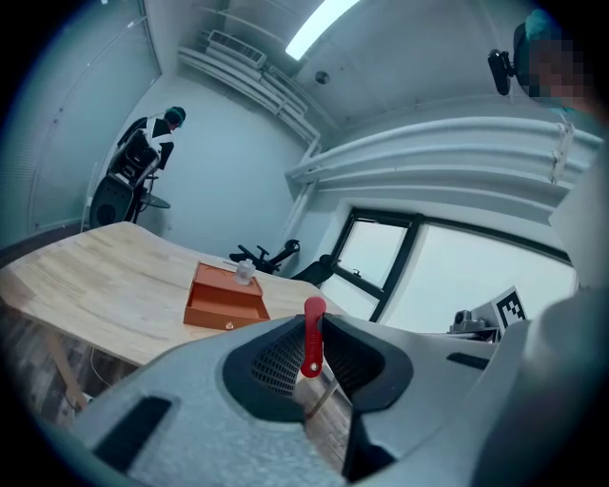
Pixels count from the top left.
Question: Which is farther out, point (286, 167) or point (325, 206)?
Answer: point (286, 167)

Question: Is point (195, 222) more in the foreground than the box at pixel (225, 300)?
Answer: no

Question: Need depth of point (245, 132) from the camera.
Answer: 1.87 m

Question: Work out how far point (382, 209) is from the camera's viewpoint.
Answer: 1.62 m

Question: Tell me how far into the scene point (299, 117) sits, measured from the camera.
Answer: 1.80 m

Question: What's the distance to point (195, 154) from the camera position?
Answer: 1.60 m

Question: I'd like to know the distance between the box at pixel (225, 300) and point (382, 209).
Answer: 1.79 m

